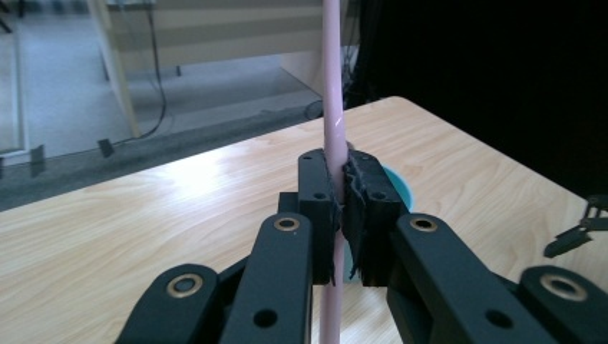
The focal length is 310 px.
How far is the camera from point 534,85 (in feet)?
2.89

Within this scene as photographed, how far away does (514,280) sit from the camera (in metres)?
0.35

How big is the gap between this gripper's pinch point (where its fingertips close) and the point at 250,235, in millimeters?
251

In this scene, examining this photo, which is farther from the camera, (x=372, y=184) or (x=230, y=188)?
(x=230, y=188)

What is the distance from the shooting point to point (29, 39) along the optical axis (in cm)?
217.9

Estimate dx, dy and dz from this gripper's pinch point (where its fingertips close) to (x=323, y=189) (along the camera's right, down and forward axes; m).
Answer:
(-0.005, -0.003, -0.032)

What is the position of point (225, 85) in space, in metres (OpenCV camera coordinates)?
(-0.505, -0.561, 2.004)

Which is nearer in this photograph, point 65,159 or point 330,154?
point 330,154

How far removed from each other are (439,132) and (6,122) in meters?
1.87

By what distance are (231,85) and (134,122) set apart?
72.0 cm

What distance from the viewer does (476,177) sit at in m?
0.49

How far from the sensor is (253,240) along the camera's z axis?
342 millimetres

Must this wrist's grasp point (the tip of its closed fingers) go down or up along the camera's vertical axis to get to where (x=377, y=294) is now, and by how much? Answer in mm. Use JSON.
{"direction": "down", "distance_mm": 115}

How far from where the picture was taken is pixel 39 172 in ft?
4.06

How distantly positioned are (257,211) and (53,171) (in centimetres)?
129.8

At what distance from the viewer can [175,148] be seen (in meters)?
1.46

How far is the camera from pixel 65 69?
6.282 ft

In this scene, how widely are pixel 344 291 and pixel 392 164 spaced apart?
0.24 metres

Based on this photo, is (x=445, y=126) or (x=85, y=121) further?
(x=85, y=121)

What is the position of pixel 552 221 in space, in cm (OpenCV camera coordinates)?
(34.8, 6.9, 43.2)

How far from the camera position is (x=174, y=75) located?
202.9 centimetres

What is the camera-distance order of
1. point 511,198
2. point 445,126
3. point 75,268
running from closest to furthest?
point 75,268 < point 511,198 < point 445,126

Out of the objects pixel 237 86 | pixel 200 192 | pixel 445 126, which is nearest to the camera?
pixel 200 192

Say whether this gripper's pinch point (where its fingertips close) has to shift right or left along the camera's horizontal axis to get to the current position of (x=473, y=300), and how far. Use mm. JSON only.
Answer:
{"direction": "right", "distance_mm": 19}

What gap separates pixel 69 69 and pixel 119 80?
0.93m

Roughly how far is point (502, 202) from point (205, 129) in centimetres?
142.5

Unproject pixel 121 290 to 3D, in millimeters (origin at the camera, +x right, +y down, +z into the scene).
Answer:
(-166, 107, 280)
